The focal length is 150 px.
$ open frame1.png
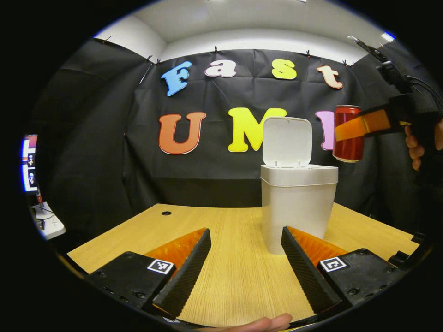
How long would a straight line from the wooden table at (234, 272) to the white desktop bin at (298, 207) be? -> 9.2 inches
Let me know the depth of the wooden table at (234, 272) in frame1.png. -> 10.2 inches
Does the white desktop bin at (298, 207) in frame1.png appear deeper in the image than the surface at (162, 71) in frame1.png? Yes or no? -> no
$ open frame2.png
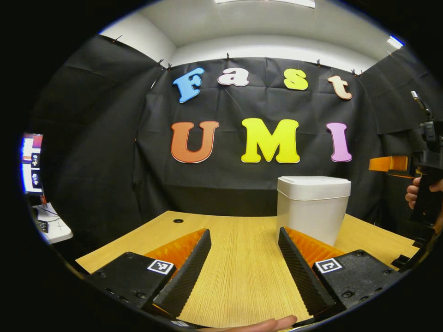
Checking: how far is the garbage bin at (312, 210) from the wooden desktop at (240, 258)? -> 10.5 inches
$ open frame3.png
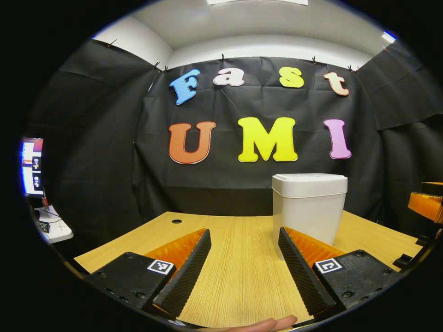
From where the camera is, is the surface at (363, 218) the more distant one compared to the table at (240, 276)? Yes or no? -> yes
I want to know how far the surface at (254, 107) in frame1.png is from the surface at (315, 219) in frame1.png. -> 29.2 inches
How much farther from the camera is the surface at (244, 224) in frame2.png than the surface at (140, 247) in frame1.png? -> 11.2 inches
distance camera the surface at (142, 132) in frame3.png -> 33.5 inches
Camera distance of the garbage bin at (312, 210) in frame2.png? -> 11.2 inches
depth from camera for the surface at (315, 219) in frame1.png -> 11.3 inches
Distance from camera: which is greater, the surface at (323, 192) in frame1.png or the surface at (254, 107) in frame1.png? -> the surface at (254, 107) in frame1.png
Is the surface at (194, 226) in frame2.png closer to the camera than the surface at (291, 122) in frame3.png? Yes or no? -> yes
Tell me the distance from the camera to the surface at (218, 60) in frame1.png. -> 31.8 inches
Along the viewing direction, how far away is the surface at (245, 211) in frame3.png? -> 29.4 inches
